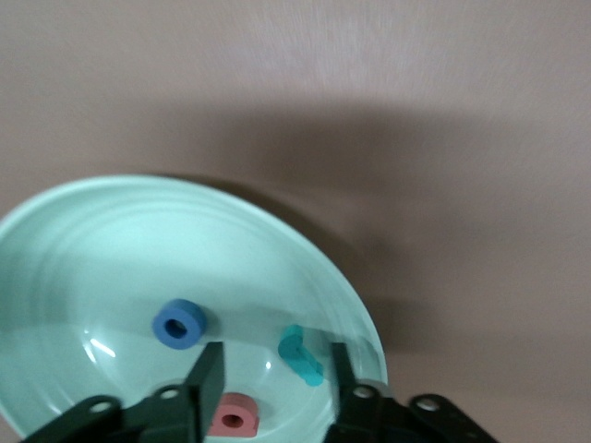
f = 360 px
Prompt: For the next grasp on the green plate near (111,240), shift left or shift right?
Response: Left, that's it.

